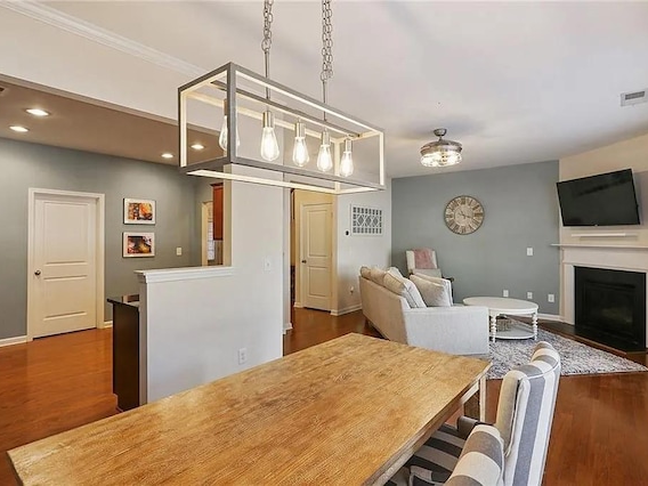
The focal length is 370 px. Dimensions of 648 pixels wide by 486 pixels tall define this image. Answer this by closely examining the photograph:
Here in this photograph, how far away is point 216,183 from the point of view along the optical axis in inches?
206

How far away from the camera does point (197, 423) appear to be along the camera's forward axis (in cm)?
114

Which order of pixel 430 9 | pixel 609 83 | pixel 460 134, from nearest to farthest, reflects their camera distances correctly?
pixel 430 9, pixel 609 83, pixel 460 134

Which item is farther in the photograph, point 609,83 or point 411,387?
point 609,83

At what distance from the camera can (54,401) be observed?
2.99 meters

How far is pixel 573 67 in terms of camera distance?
263 cm

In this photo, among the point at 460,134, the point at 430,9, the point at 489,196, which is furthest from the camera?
the point at 489,196

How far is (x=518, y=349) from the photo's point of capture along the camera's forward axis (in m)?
4.16

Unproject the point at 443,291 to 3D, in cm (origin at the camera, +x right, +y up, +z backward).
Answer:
(128, -52, -395)

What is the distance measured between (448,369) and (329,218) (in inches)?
195

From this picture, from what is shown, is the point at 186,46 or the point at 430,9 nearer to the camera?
the point at 430,9

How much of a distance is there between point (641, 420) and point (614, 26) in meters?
2.63

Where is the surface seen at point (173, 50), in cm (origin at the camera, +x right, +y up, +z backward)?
(-97, 124, -239)

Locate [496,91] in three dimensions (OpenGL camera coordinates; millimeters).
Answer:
(1435, 1254, -3062)

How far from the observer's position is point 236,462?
94 centimetres

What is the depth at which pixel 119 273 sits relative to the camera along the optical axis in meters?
5.56

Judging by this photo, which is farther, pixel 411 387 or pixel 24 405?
pixel 24 405

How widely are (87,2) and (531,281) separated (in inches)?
254

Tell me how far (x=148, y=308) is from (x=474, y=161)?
5228mm

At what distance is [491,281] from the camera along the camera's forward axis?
6440mm

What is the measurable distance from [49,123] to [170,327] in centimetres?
294

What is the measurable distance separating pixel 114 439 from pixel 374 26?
7.34 ft

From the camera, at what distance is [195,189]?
6507 mm
